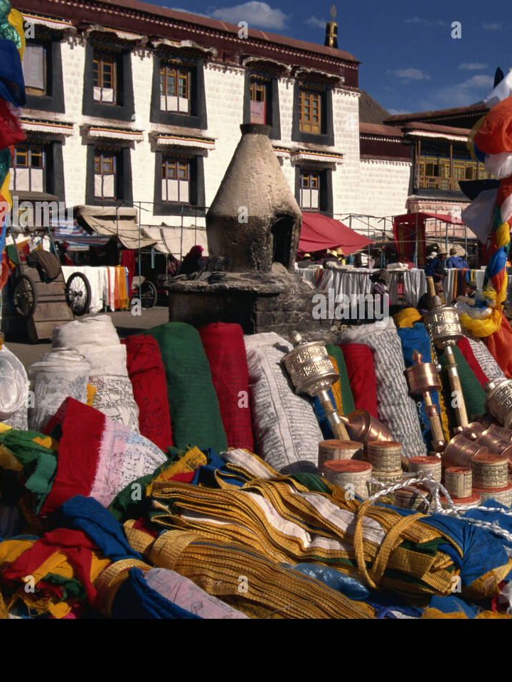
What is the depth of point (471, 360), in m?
5.523
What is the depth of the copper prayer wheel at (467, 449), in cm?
401.6
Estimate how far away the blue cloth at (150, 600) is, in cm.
244.7
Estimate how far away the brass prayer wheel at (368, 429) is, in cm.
422.3
